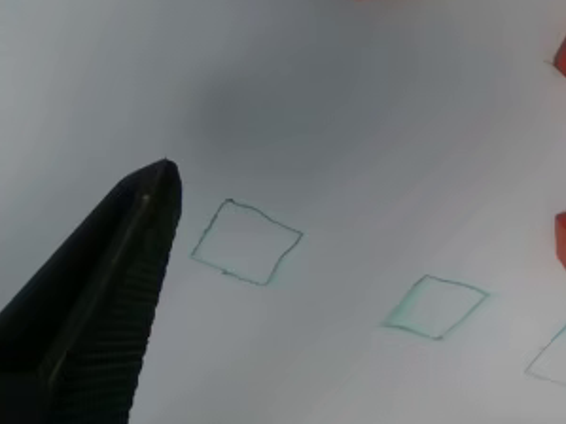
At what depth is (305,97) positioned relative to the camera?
0.783 feet

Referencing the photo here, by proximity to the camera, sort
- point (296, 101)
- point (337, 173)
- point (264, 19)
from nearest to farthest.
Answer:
point (264, 19)
point (296, 101)
point (337, 173)

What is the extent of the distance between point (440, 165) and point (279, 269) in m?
0.090

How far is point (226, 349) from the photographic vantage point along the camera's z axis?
322 millimetres

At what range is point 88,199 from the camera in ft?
0.845

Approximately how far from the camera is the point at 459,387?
368 millimetres

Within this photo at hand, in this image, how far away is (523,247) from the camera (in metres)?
0.301

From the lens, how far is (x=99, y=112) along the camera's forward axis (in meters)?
0.235

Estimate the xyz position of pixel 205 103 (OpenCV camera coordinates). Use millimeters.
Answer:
(-28, -41, 237)

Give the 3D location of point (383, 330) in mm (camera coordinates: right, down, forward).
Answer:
(55, 64, 327)

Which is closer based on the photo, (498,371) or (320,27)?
(320,27)

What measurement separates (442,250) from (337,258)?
52 millimetres

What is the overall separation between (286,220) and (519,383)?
0.676 ft

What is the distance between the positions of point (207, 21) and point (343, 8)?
49 millimetres

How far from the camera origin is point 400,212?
27.9 centimetres

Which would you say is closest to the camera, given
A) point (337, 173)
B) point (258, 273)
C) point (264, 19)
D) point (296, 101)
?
point (264, 19)

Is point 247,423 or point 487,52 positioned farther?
point 247,423

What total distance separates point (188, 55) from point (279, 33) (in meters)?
0.034

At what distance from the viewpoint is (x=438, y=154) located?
0.856 ft

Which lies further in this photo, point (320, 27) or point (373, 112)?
point (373, 112)

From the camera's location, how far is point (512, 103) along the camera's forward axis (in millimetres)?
249

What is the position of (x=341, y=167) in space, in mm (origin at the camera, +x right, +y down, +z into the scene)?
(26, -19, 261)

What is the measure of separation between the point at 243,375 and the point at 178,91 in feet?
0.557
